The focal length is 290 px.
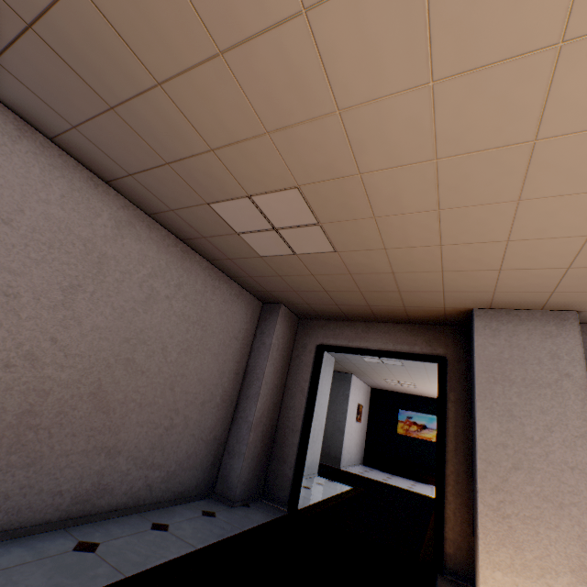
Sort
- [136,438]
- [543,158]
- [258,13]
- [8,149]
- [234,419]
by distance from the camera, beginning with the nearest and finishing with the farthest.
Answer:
[258,13] → [543,158] → [8,149] → [136,438] → [234,419]

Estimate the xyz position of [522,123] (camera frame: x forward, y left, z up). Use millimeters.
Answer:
(1583, -1234, 918)

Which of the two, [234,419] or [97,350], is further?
[234,419]

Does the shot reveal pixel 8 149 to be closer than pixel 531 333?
Yes

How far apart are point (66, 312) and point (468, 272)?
3.85 m

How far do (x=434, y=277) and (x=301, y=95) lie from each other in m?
2.36

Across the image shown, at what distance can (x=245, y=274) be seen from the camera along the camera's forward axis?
4.25 m

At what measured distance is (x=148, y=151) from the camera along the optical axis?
2367mm

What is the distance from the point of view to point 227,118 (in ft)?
6.35

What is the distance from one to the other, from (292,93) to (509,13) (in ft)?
3.34

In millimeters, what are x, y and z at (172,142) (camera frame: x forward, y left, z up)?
(2225, 914, 1144)

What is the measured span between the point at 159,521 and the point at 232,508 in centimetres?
113

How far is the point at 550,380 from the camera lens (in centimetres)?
312

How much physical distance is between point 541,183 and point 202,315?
369 cm

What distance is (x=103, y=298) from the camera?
9.43 feet

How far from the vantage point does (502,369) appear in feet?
11.0

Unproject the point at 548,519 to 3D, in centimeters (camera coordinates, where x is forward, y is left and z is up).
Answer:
(271, -235, -208)

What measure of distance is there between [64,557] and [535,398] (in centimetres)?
445

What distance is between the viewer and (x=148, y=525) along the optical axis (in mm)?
2969

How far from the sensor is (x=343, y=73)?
1542 millimetres

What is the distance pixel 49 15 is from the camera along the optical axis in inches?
62.0

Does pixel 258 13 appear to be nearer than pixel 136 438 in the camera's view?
Yes

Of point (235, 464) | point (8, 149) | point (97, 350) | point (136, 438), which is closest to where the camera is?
point (8, 149)
